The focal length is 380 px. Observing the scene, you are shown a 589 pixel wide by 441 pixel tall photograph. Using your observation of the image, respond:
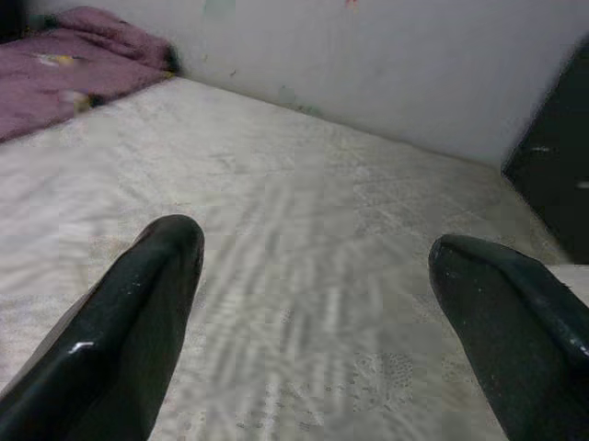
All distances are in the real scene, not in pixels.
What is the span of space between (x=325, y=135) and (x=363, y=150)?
13.7cm

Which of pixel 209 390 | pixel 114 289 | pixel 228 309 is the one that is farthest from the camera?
pixel 228 309

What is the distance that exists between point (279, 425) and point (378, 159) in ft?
2.998

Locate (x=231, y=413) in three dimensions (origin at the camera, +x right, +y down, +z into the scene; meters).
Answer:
(-0.075, 0.227, 0.428)

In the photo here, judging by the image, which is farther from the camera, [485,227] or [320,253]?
[485,227]

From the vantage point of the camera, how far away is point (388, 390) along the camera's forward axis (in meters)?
0.506

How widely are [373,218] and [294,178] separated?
8.68 inches

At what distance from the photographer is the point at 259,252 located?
0.677m

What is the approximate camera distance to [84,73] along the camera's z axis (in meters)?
1.114

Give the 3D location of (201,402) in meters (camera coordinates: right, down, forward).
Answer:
(-0.110, 0.215, 0.430)

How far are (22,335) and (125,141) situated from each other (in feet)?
1.858

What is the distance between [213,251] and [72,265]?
0.213 meters

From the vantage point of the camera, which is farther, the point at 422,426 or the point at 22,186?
the point at 22,186

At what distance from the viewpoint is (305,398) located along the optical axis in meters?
0.466

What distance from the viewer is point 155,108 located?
1099 millimetres

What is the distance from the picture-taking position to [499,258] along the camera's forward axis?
3.00 inches

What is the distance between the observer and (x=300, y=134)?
1.208 meters

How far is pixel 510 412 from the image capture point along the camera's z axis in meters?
0.071

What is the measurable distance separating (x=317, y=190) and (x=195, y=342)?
0.522 m

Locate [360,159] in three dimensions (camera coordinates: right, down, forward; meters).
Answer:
(0.196, -0.179, 1.150)

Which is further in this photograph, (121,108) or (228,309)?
(121,108)

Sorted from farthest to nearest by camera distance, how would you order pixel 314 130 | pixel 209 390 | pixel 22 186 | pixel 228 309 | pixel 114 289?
pixel 314 130
pixel 22 186
pixel 228 309
pixel 209 390
pixel 114 289

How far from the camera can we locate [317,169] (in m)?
1.022
